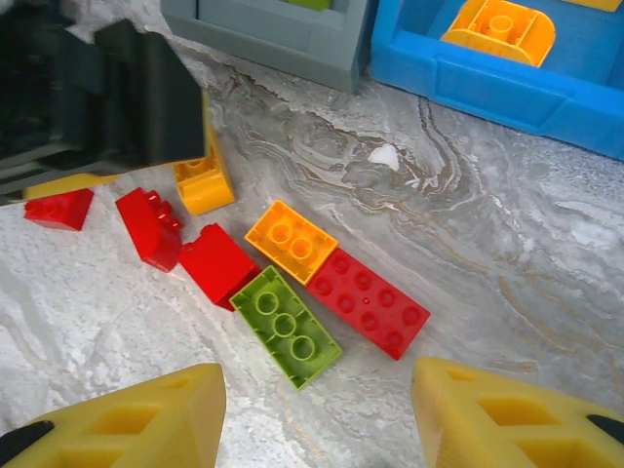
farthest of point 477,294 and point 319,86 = Point 319,86
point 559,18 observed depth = 273 mm
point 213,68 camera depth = 307 mm
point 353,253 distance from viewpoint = 239 mm
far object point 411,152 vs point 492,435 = Point 411,152
